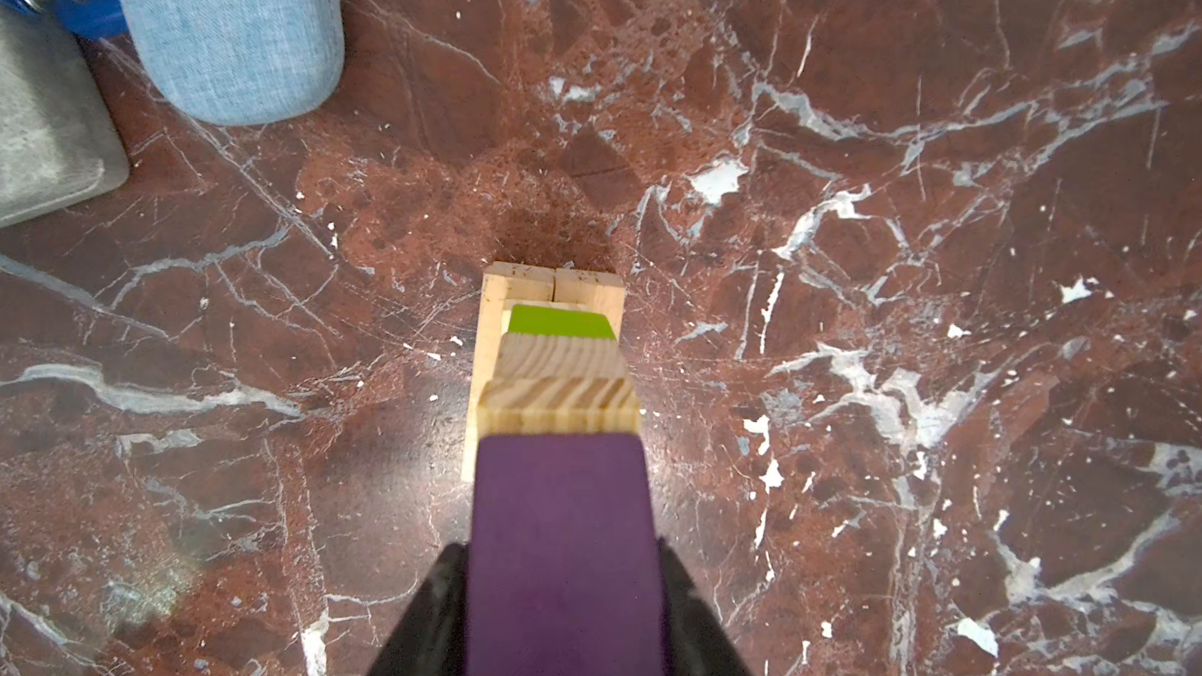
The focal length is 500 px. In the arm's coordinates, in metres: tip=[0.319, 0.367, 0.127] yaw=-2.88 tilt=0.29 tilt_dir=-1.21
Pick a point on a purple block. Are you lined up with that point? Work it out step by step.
Purple block: at (566, 625)
Spot straight below the gripper: (544, 568)
Gap right in the image ≈ 0.004 m
Gap up in the image ≈ 0.008 m (as if seen from straight overhead; perspective puts the point's pixel below the landing spot)
Image right, in the arm's axes = (cos(yaw), sin(yaw)) = (cos(-2.88), sin(-2.88)) = (-0.966, -0.259)
Image up, in the arm's axes = (-sin(yaw), cos(yaw)) = (0.259, -0.966)
Move = gap right × image right + gap up × image up = 0.004 × (-0.966, -0.259) + 0.008 × (0.259, -0.966) = (-0.002, -0.009) m
Goal = tip + move = (0.319, 0.367) + (-0.002, -0.009) = (0.317, 0.358) m
Length of the move = √((-0.002)² + (-0.009)²) = 0.009 m
Lined up (within 0.02 m)? 0.009 < 0.02, so yes
